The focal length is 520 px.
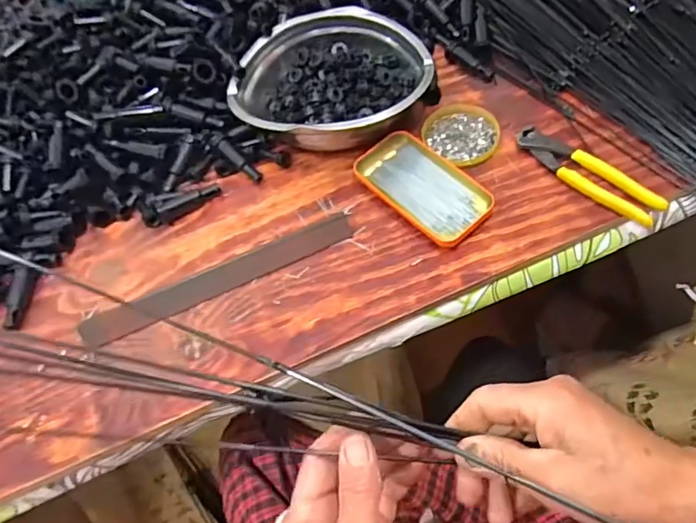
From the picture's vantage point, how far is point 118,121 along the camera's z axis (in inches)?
24.00

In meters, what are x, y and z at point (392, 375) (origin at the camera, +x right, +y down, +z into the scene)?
(0.112, 0.273, 1.229)

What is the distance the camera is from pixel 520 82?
602 mm

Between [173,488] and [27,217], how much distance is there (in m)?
0.809

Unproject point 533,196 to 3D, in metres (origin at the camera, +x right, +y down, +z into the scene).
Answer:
(0.194, -0.067, 0.515)

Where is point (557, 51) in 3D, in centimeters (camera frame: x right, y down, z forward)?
(25.1, -25.0, 59.4)

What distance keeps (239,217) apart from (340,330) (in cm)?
18.1

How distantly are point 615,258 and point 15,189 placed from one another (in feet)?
3.665

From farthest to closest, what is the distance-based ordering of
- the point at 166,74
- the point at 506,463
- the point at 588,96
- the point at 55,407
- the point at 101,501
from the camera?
1. the point at 101,501
2. the point at 166,74
3. the point at 588,96
4. the point at 55,407
5. the point at 506,463

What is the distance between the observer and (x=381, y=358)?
1240mm

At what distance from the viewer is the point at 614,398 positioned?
2.779ft

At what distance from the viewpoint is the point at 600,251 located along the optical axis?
500 millimetres

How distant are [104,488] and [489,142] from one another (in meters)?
1.015

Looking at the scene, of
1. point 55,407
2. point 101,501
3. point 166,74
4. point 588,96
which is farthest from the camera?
point 101,501

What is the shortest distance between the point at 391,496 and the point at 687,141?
18.36 inches

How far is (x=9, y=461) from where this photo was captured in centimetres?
47.5

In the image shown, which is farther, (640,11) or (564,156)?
(640,11)

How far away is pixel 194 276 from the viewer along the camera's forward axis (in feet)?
1.775

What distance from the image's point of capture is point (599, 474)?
0.795 feet

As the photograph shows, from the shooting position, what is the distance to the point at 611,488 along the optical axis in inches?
9.42

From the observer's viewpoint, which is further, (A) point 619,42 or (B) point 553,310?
(B) point 553,310

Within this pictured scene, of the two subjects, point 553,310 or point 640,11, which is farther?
point 553,310

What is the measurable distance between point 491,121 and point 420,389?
0.785m
